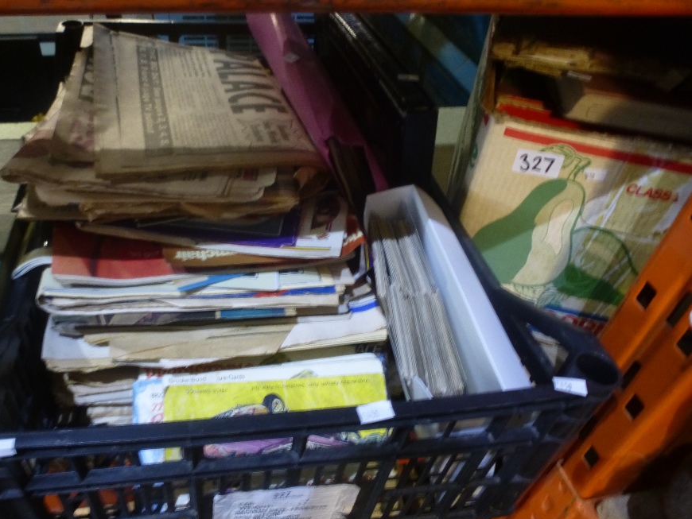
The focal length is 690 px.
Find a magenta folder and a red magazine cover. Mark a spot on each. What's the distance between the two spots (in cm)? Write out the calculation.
Magenta folder: at (309, 87), depth ~ 56.2 cm
Red magazine cover: at (108, 259), depth ~ 48.3 cm
Gap in the image plane ~ 20.3 cm
Depth gap = 56.2 - 48.3 = 7.9 cm
Straight-line distance = sqrt(gap in the image plane**2 + depth gap**2) = sqrt(20.3**2 + 7.9**2) = 21.8 cm
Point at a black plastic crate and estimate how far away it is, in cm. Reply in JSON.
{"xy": [175, 500], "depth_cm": 42.6}
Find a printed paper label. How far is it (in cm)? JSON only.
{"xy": [284, 509], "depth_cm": 45.6}
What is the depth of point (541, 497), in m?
0.482
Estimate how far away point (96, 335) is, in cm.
48.9
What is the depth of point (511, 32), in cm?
45.2
